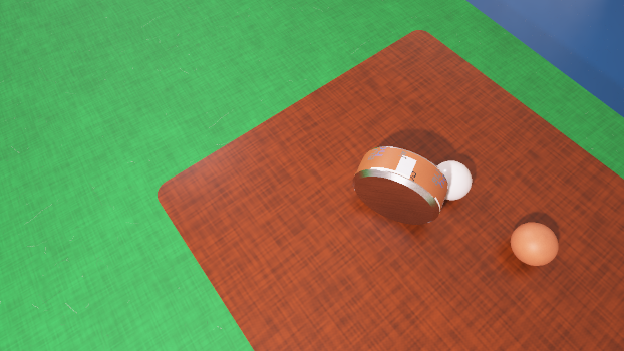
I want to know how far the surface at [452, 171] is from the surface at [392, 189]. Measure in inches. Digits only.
3.0
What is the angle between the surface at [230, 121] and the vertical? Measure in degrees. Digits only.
90
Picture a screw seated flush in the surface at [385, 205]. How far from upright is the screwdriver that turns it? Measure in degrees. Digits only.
90
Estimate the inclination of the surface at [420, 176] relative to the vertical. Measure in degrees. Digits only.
70
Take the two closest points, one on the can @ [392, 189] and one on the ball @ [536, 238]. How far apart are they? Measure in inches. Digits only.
2.8
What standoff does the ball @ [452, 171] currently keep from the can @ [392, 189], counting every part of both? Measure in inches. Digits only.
0.3
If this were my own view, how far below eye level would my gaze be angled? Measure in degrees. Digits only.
62
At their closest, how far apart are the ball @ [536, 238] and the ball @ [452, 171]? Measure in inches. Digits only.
2.1
